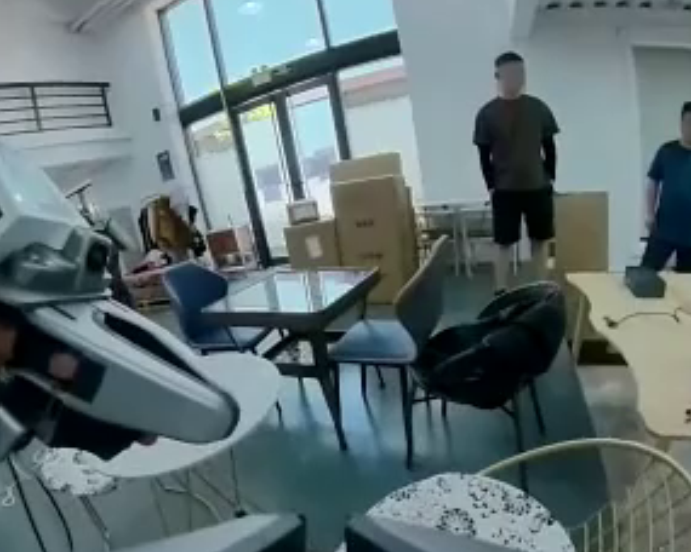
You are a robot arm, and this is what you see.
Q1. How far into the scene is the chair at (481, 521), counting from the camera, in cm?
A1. 53.6cm.

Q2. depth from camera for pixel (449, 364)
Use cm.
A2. 99.9cm.

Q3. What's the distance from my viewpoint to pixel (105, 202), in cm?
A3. 624.6cm.

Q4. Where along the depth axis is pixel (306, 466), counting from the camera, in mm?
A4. 1425mm.

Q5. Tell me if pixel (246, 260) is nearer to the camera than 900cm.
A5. Yes.

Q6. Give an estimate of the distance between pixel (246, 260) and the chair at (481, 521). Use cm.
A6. 533.0cm.

